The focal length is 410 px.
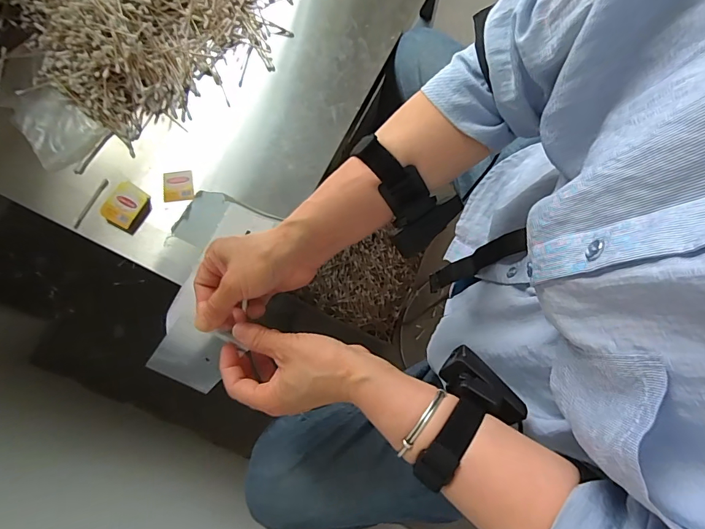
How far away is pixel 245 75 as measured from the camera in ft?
1.878

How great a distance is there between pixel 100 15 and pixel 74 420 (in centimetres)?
76.5

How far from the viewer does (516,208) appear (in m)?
0.410

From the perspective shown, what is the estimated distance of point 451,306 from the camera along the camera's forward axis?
1.677 feet

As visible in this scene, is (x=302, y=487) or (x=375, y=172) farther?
(x=302, y=487)

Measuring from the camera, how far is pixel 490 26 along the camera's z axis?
0.308 meters

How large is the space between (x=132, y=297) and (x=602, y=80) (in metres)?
0.984

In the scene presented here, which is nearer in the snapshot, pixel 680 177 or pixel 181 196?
pixel 680 177

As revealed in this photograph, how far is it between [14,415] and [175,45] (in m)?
0.776

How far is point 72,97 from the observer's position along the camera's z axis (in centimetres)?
54.6

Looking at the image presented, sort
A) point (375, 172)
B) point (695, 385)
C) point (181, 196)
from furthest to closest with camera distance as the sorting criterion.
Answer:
point (181, 196)
point (375, 172)
point (695, 385)

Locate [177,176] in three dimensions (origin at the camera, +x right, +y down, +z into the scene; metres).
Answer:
(-0.231, -0.116, 0.539)

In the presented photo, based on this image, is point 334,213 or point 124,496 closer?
point 334,213

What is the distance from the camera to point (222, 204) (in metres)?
0.530

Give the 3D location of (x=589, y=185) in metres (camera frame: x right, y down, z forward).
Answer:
(0.127, -0.042, 0.219)

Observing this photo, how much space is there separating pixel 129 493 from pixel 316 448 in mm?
592

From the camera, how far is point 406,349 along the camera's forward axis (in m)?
1.029

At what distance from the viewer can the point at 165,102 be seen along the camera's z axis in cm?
57.5

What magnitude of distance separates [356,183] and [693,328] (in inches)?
9.36

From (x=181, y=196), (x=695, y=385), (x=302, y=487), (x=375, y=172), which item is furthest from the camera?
(x=181, y=196)

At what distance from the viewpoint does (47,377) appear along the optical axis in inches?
34.35

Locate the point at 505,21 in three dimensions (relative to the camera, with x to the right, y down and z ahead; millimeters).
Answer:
(112, -179, 301)

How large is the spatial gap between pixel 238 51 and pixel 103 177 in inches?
10.08
